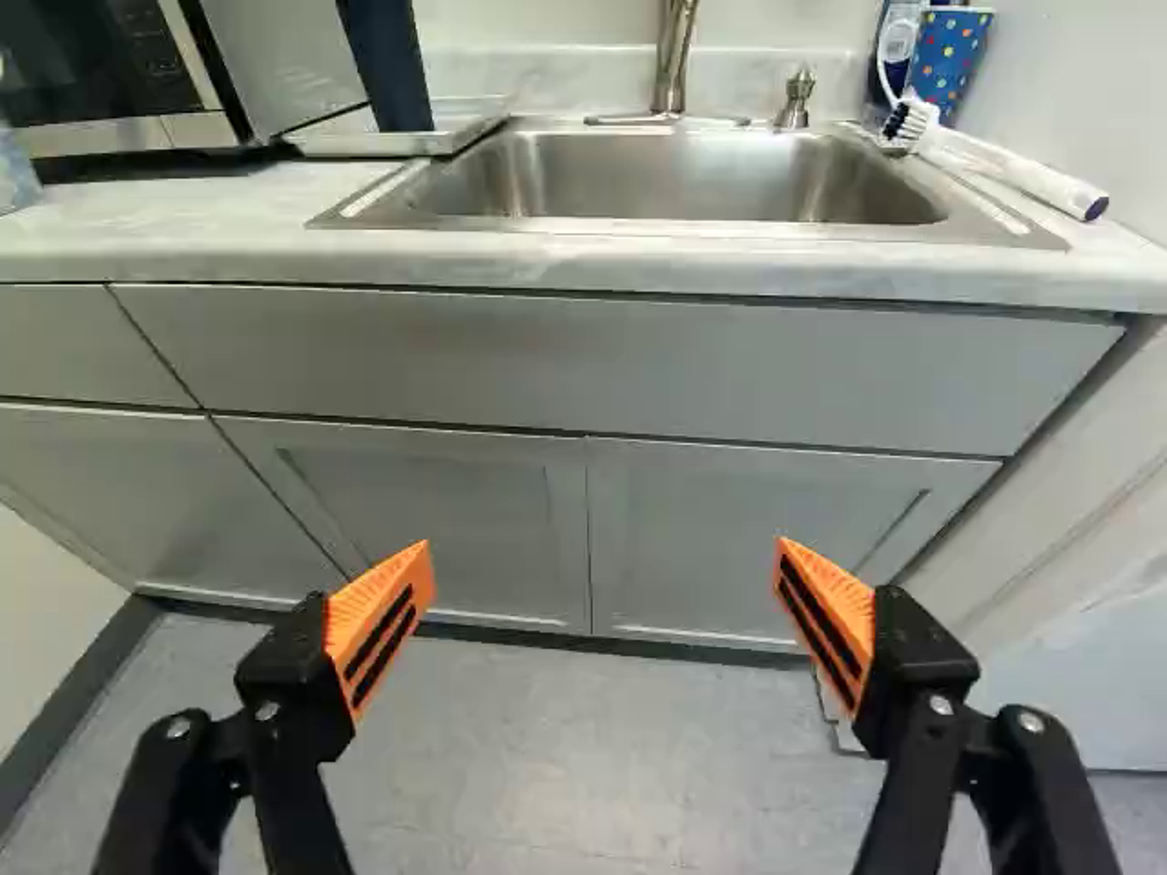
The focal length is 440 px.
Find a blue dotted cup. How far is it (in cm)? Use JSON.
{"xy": [950, 44], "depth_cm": 54.8}
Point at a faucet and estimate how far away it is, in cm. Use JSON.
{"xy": [670, 64], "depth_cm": 70.2}
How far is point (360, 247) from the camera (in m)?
0.36
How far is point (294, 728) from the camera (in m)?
0.10
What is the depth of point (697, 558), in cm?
65.7
